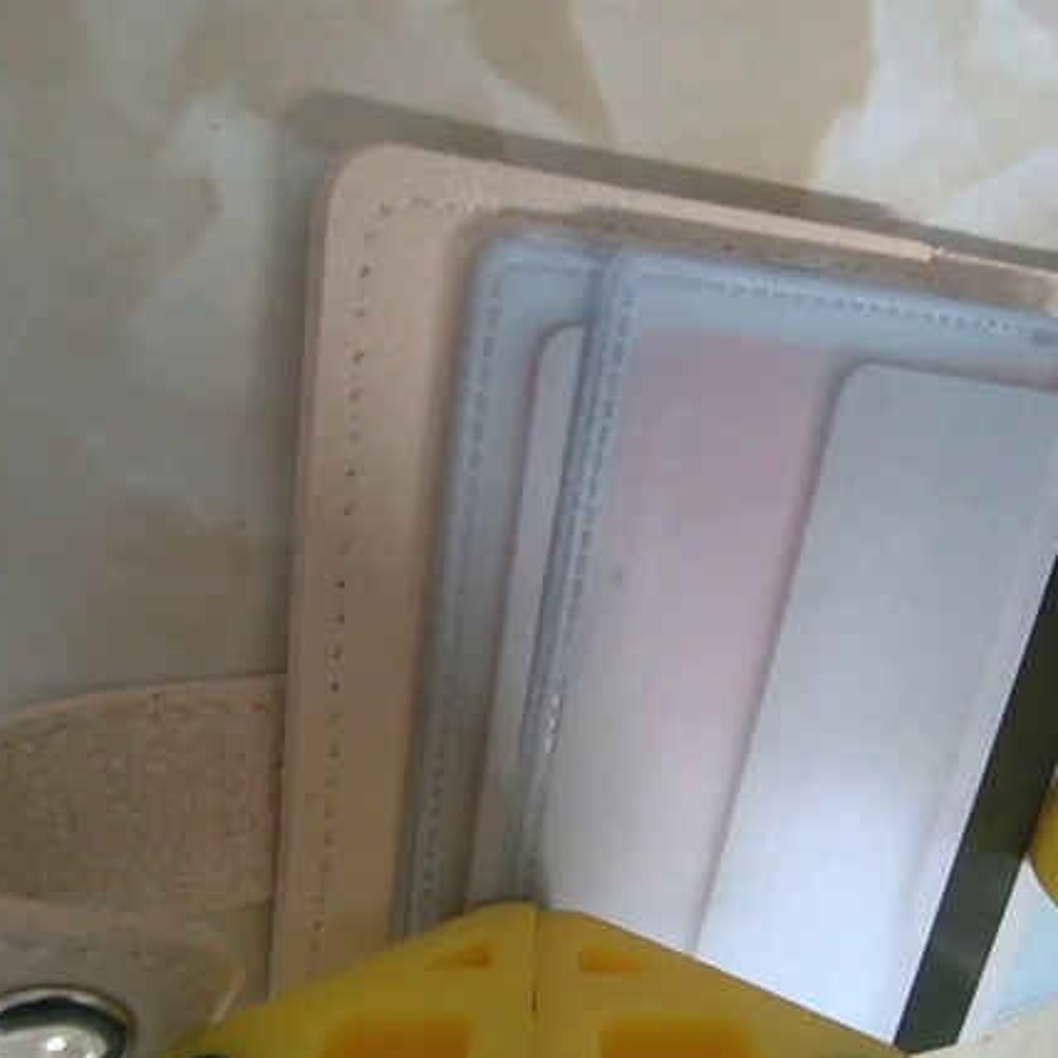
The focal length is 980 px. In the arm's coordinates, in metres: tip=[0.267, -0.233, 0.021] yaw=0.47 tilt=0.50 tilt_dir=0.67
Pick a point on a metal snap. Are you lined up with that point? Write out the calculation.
Metal snap: pixel (50, 994)
Where the gripper would land: (493, 906)
Offset right in the picture: about -0.040 m
Offset up in the picture: about 0.019 m (as if seen from straight overhead; perspective puts the point's pixel below the landing spot)
Picture right, in the arm's axes = (cos(yaw), sin(yaw)) = (cos(0.47), sin(0.47)) = (0.892, 0.453)
Picture up, in the arm's axes = (-sin(yaw), cos(yaw)) = (-0.453, 0.892)
Move = offset right * picture right + offset up * picture up = -0.040 * (0.892, 0.453) + 0.019 * (-0.453, 0.892) = (-0.044, -0.001) m
Target = tip + move = (0.267, -0.233) + (-0.044, -0.001) = (0.223, -0.234) m
Length of the move = sqrt((-0.044)^2 + (-0.001)^2) = 0.044 m
Lined up (within 0.02 m)? 0.044 >= 0.02, so no
